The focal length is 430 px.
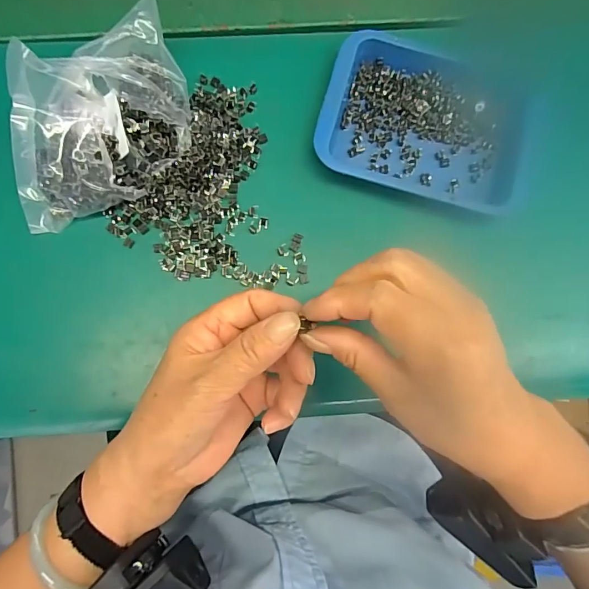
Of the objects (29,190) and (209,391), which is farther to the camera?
(29,190)

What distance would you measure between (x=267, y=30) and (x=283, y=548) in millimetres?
379

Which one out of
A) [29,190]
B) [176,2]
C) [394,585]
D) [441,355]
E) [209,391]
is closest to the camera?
[441,355]

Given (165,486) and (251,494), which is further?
(251,494)

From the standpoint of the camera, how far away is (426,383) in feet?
0.642

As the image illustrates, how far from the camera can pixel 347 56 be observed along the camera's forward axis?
0.329 m

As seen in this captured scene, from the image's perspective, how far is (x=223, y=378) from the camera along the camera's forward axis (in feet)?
0.687

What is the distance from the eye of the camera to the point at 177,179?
311 millimetres

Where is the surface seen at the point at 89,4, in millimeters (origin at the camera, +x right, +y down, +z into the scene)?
(-172, -242, 348)

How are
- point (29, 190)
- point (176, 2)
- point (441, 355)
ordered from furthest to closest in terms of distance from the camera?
point (176, 2) → point (29, 190) → point (441, 355)

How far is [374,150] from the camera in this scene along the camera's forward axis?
1.108 feet

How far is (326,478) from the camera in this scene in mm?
402

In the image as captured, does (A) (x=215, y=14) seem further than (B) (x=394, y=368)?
Yes

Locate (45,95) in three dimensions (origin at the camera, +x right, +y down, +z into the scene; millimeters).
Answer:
(-169, -135, 278)

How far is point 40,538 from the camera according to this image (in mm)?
233

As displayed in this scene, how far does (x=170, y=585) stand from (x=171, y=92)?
0.319 m

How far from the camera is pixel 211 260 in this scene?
0.309m

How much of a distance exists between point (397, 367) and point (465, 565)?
14.4 centimetres

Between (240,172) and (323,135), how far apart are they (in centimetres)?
6.7

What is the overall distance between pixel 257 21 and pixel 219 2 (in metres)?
0.037

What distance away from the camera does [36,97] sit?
273 millimetres

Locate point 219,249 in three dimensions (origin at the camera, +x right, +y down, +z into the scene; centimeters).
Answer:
(-5.6, -3.3, 31.2)

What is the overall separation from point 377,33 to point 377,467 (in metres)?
0.394
